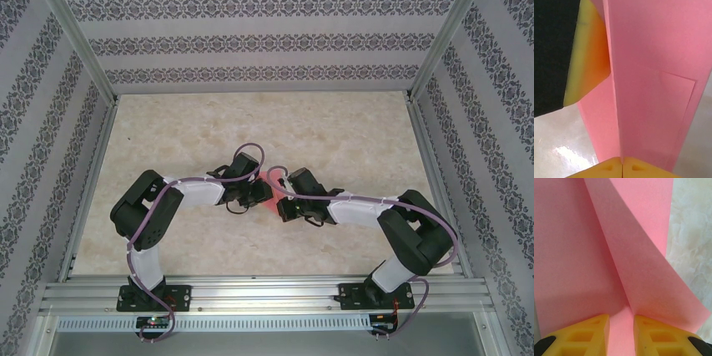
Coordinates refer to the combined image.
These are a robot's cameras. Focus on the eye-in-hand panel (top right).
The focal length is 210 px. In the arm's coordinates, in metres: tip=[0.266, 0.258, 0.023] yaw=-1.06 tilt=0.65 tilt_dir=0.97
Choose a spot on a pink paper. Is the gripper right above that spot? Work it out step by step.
Pink paper: at (664, 40)
Where the gripper would land: (631, 161)
Gap right in the image ≈ 0.019 m
Gap up in the image ≈ 0.060 m
Image right, in the arm's axes = (cos(yaw), sin(yaw)) = (cos(-1.06), sin(-1.06)) = (0.489, -0.872)
Image up, in the arm's axes = (-sin(yaw), cos(yaw)) = (0.872, 0.489)
Move = gap right × image right + gap up × image up = 0.019 × (0.489, -0.872) + 0.060 × (0.872, 0.489) = (0.062, 0.013) m
Target = tip + move = (0.266, 0.258) + (0.062, 0.013) = (0.328, 0.271) m
Distance to move = √(0.062² + 0.013²) = 0.063 m
Lined up (within 0.02 m)? 0.063 ≥ 0.02, so no
